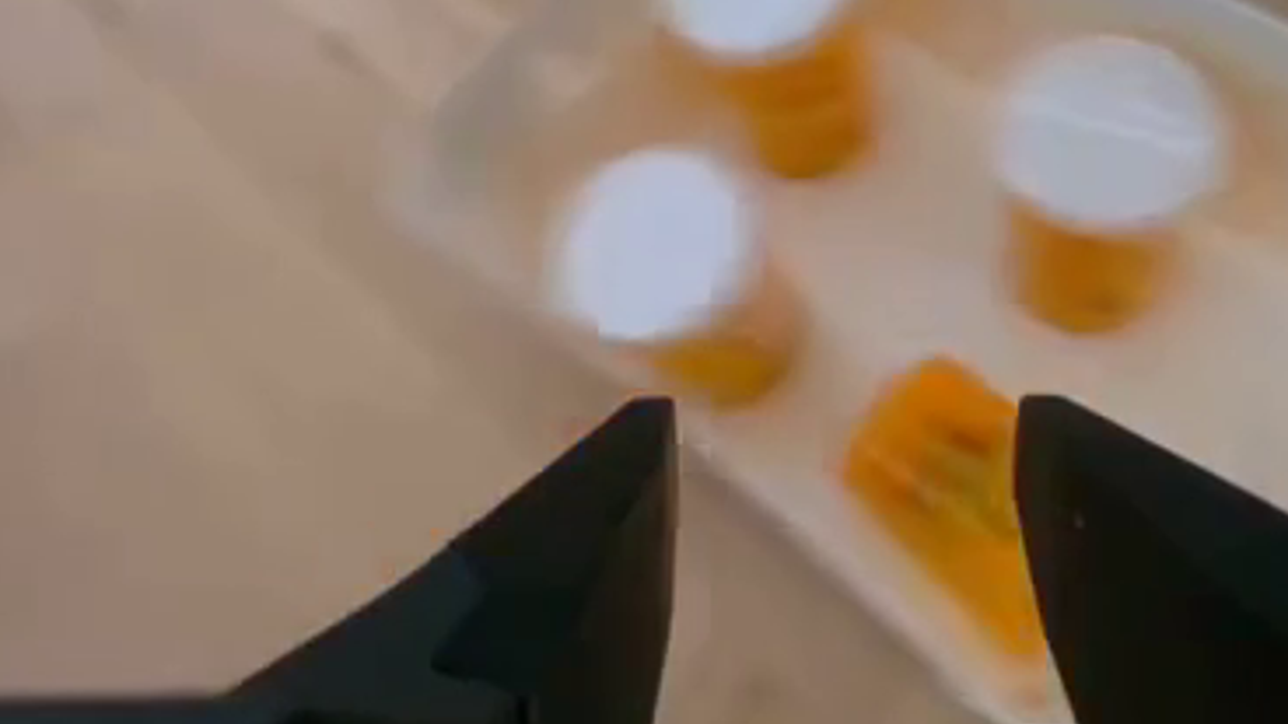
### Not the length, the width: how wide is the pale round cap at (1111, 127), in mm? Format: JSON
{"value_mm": 43}

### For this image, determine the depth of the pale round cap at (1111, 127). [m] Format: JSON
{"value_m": 0.225}

